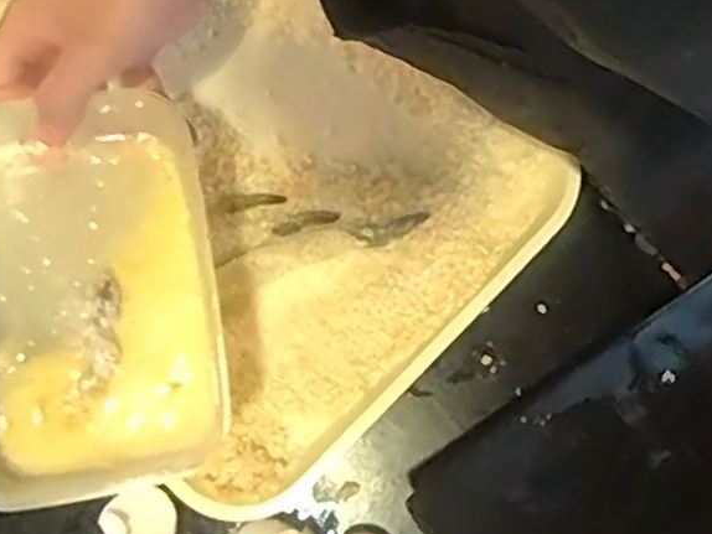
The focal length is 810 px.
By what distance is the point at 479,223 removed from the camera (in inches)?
19.24

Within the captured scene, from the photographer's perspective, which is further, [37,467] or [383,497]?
[383,497]

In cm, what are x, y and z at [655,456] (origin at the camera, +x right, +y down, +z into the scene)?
(16.7, 10.5, 46.3)

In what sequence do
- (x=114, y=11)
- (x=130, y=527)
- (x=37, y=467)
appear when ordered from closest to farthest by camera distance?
1. (x=114, y=11)
2. (x=37, y=467)
3. (x=130, y=527)

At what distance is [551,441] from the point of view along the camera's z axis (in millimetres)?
451

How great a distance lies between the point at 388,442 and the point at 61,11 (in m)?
0.289

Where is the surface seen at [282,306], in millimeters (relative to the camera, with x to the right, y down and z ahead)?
(-43, 23, 479)

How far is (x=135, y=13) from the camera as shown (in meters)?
0.337

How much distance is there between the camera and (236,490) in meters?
0.456

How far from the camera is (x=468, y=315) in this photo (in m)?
0.470

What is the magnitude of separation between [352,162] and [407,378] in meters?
0.132

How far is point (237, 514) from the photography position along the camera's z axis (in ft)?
1.491

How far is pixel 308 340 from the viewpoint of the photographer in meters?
0.474

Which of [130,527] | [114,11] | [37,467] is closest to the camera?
[114,11]

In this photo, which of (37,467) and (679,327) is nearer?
(37,467)

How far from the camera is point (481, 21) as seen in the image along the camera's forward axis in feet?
1.185

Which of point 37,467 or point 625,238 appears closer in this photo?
point 37,467

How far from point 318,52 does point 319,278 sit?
0.141 m

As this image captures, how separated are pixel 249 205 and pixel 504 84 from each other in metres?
0.172

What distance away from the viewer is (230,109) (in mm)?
494

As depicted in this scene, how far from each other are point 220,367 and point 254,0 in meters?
0.242

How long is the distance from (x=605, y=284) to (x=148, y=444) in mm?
281

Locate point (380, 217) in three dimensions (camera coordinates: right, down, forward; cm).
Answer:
(1.4, -3.0, 48.0)
